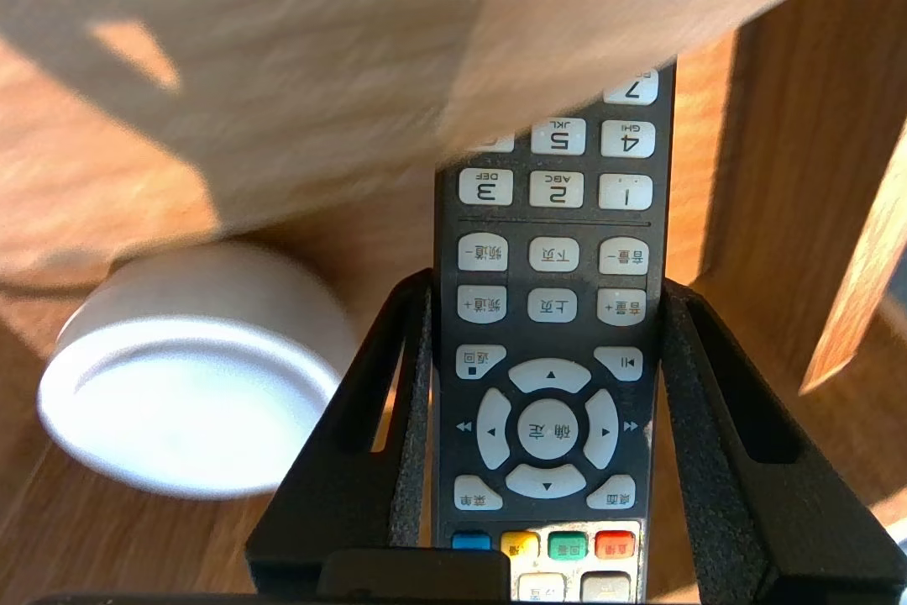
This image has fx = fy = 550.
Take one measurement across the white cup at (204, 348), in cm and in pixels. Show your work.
True span ~ 7.9 cm
Edge pixels: (132, 485), (258, 248)
Span in the image = sqrt((258 - 132)**2 + (485 - 248)**2) = 268 px
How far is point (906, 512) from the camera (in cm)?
14.0
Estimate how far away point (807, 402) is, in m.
0.168
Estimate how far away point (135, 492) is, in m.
0.198
